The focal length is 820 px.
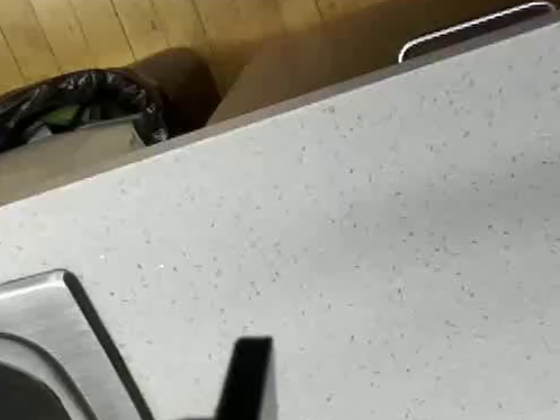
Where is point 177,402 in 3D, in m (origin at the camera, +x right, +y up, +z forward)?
(-0.061, -0.116, 0.494)

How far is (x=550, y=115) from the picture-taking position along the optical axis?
0.425m

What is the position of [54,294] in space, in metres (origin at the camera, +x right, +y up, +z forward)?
(-0.126, -0.048, 0.474)

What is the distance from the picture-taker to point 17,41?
4.626 ft

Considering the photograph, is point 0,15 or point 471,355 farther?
point 0,15

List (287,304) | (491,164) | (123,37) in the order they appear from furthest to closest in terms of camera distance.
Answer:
(123,37) → (287,304) → (491,164)

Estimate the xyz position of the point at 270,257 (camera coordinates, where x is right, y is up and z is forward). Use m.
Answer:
(-0.004, -0.027, 0.461)

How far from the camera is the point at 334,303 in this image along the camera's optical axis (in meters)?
0.467

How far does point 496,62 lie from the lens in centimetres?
41.9

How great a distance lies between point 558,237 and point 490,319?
0.200ft

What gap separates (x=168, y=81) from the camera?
133.9 cm

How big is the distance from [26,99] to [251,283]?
0.806 m

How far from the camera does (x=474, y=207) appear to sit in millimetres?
443

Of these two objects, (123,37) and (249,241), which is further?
(123,37)

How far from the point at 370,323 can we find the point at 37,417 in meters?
0.211

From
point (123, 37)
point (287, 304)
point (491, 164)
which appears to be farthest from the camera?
point (123, 37)

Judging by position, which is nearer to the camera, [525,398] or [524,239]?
[524,239]

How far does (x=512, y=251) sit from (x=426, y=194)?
0.059 metres

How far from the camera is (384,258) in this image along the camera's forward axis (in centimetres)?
45.6

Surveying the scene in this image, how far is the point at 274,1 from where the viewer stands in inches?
53.40

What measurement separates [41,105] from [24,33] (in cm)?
28.0

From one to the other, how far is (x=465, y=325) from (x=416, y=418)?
68 millimetres

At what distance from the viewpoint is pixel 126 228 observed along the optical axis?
462 millimetres
